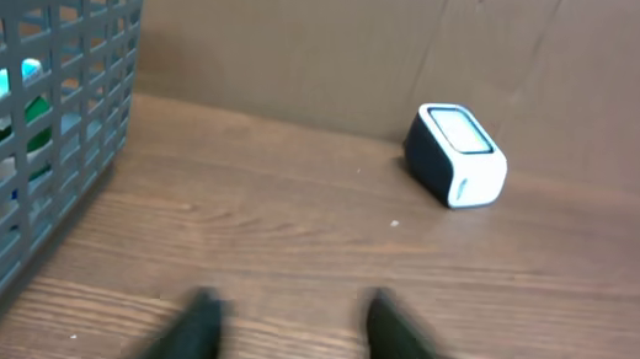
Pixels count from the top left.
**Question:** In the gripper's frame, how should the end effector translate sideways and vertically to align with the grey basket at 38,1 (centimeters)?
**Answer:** Go 11.6 cm to the left and 6.0 cm up.

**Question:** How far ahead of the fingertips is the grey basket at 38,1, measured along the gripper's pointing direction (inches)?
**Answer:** About 5.4 in, forward only.

